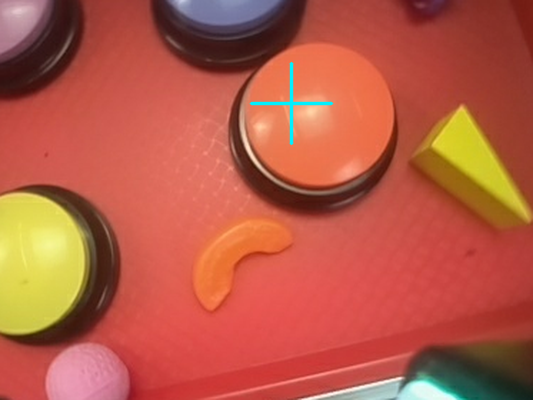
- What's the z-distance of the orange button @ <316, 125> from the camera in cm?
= 23.8
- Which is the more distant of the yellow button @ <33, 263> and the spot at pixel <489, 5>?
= spot at pixel <489, 5>
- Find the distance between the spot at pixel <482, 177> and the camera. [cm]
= 23.9
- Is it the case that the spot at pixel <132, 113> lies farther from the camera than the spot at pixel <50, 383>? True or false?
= True
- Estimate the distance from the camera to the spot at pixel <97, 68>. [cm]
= 27.1
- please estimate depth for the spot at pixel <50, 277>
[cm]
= 21.4
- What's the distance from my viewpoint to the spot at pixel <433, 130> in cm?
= 25.8
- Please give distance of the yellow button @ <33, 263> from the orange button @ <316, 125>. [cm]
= 15.3
